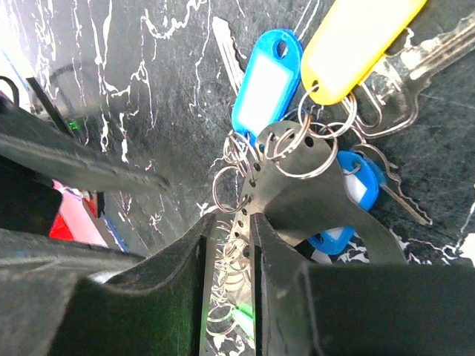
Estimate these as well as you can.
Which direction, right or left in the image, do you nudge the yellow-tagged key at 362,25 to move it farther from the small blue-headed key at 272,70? right
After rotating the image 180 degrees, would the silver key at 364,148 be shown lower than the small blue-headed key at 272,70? no
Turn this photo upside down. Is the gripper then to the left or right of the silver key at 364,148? right
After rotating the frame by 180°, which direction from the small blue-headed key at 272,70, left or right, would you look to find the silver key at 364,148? left
